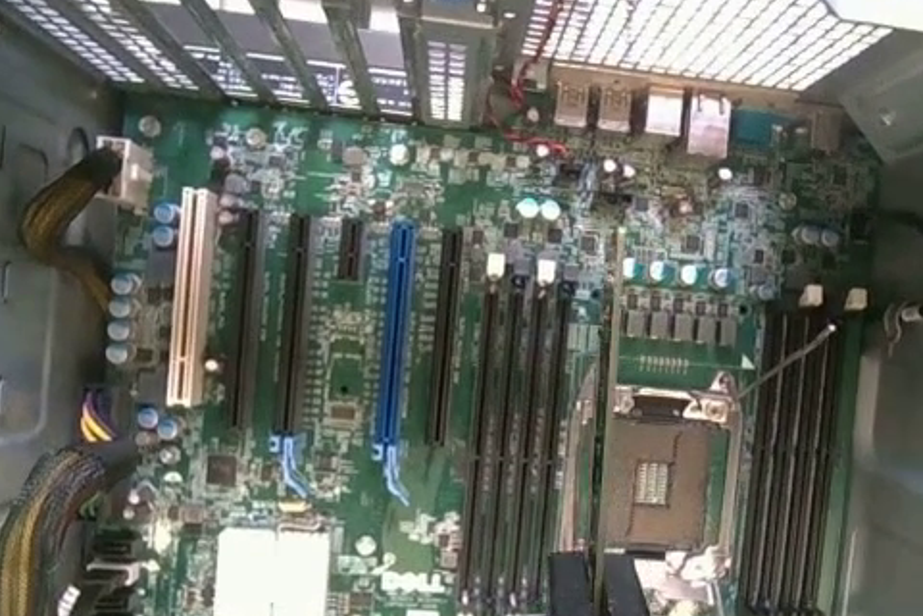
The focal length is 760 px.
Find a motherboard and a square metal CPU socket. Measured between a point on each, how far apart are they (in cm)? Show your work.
Motherboard: at (418, 360), depth ≈ 31.7 cm
Square metal CPU socket: at (656, 466), depth ≈ 33.1 cm
Difference in the image plane ≈ 11.2 cm
Depth difference = 33.1 - 31.7 = 1.4 cm
Distance = sqrt(difference in the image plane^2 + depth difference^2) = sqrt(11.2^2 + 1.4^2) = 11.3 cm
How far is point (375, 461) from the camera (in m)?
0.303
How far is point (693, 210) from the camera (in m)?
0.328
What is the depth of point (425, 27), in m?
0.212
